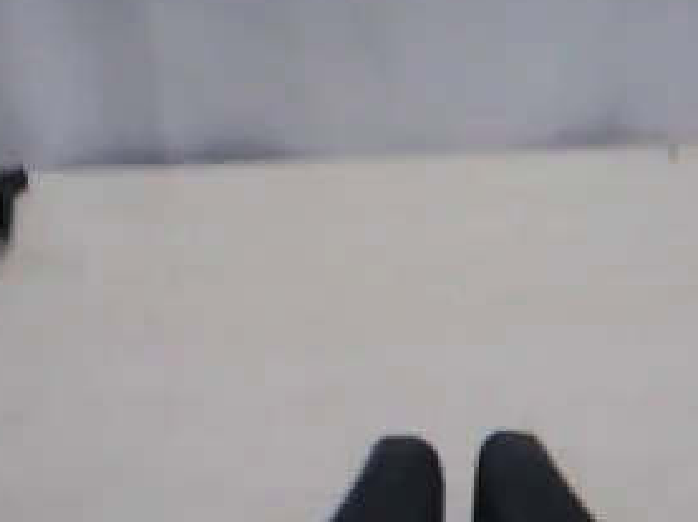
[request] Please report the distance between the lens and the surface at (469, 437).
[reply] around 493 millimetres
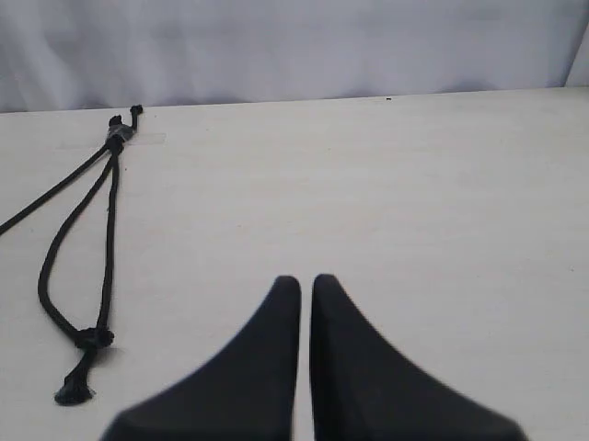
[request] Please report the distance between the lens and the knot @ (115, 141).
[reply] around 586 millimetres
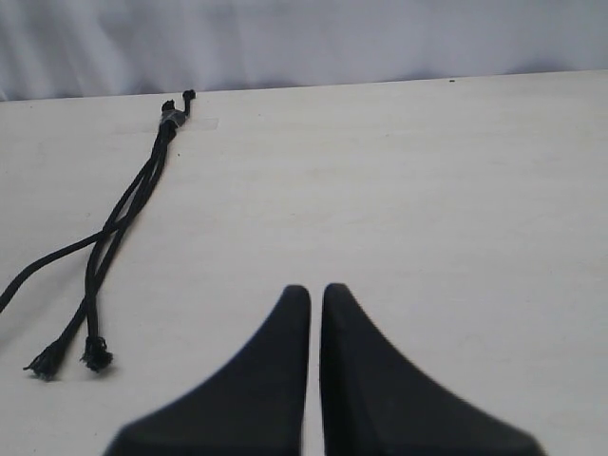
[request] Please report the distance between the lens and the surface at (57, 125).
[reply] around 655 millimetres
